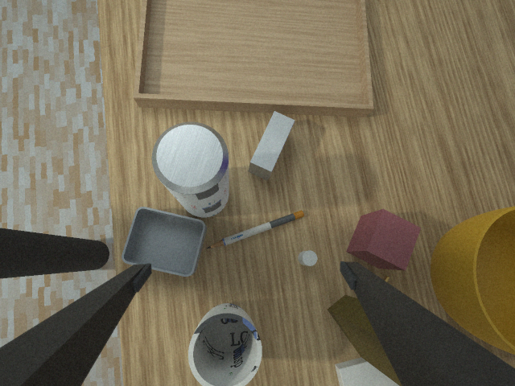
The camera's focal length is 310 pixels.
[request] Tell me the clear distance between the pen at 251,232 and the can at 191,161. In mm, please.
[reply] 27
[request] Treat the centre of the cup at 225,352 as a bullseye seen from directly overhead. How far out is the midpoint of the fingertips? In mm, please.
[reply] 68
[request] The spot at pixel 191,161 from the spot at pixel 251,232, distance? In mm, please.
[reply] 141
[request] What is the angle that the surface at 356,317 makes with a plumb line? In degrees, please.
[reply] 0
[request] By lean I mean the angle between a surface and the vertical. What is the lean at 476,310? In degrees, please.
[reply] 0
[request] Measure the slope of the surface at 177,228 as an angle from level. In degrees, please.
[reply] 0
